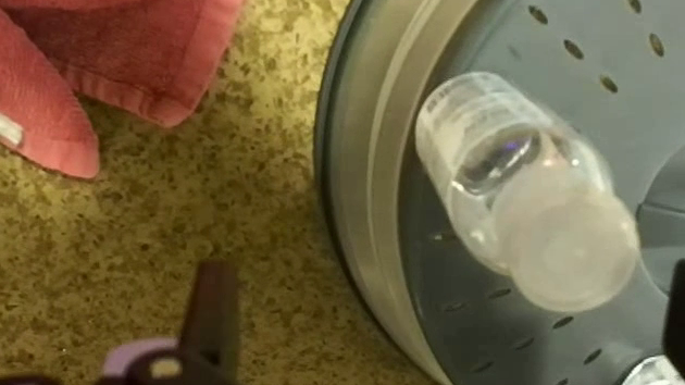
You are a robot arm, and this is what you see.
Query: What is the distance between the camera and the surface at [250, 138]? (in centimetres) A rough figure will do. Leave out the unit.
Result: 32
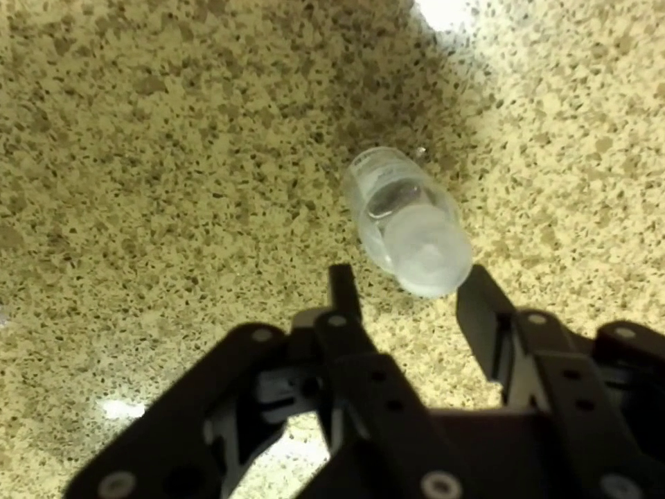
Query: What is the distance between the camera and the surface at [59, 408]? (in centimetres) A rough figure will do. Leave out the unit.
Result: 27
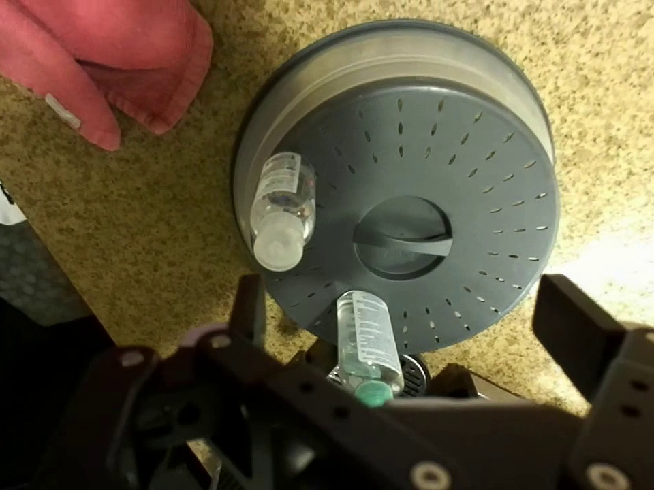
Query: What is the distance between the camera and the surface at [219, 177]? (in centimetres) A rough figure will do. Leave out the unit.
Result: 41
